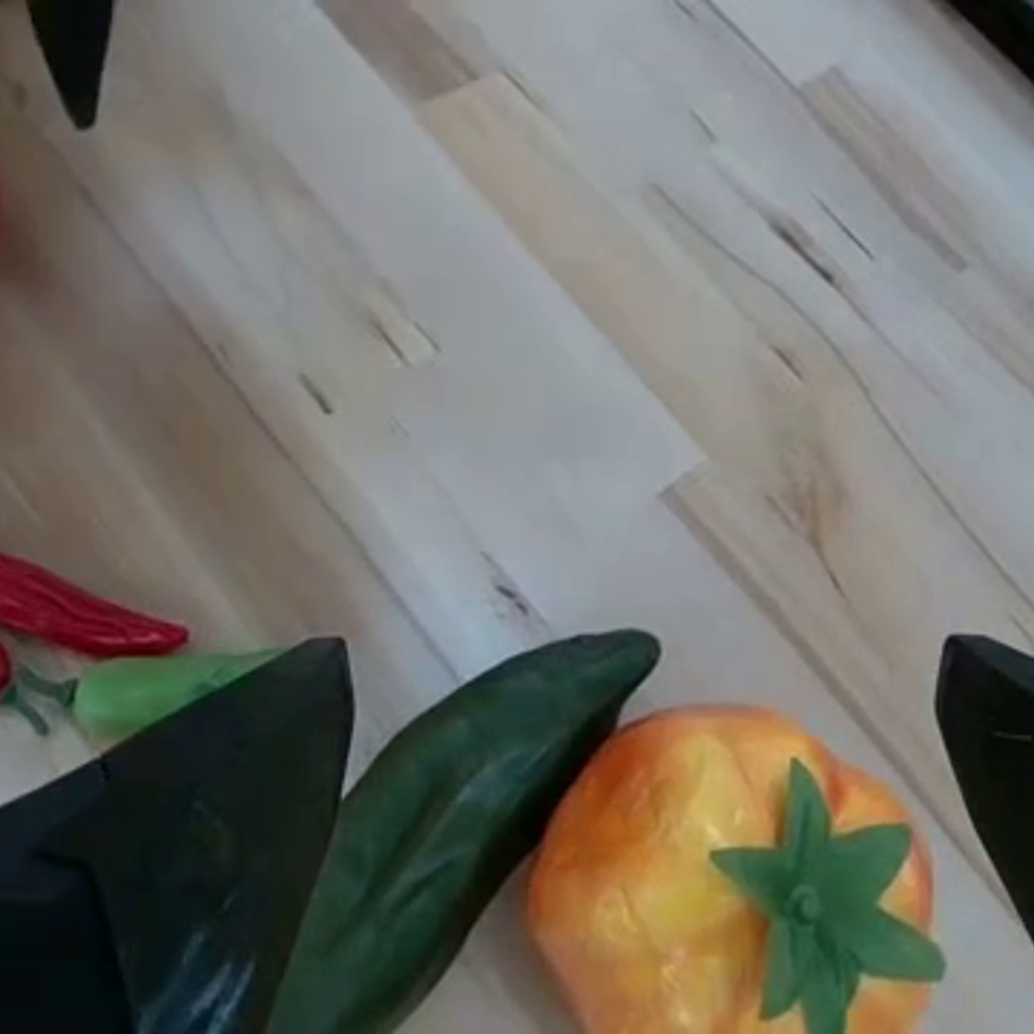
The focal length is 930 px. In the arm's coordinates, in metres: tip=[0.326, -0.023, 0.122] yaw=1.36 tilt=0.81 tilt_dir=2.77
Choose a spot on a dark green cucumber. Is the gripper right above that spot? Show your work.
Dark green cucumber: at (463, 805)
Where the gripper would land: (535, 806)
Error right in the image: about -0.016 m
Error up in the image: about -0.001 m
Image right, in the arm's axes = (cos(yaw), sin(yaw)) = (cos(1.36), sin(1.36)) = (0.209, 0.978)
Image up, in the arm's axes = (-sin(yaw), cos(yaw)) = (-0.978, 0.209)
Move = error right * image right + error up * image up = -0.016 * (0.209, 0.978) + (-0.001) * (-0.978, 0.209) = (-0.002, -0.016) m
Goal = tip + move = (0.326, -0.023) + (-0.002, -0.016) = (0.324, -0.039) m
Distance to move = sqrt((-0.002)^2 + (-0.016)^2) = 0.016 m
Lined up (within 0.02 m)? 0.016 < 0.02, so yes
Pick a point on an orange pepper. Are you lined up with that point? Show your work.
Orange pepper: at (736, 860)
Where the gripper would land: (535, 806)
Error right in the image: about 0.031 m
Error up in the image: about -0.015 m
Image right, in the arm's axes = (cos(yaw), sin(yaw)) = (cos(1.36), sin(1.36)) = (0.209, 0.978)
Image up, in the arm's axes = (-sin(yaw), cos(yaw)) = (-0.978, 0.209)
Move = error right * image right + error up * image up = 0.031 * (0.209, 0.978) + (-0.015) * (-0.978, 0.209) = (0.021, 0.027) m
Goal = tip + move = (0.326, -0.023) + (0.021, 0.027) = (0.347, 0.004) m
Distance to move = sqrt(0.021^2 + 0.027^2) = 0.034 m
Lined up (within 0.02 m)? 0.034 >= 0.02, so no
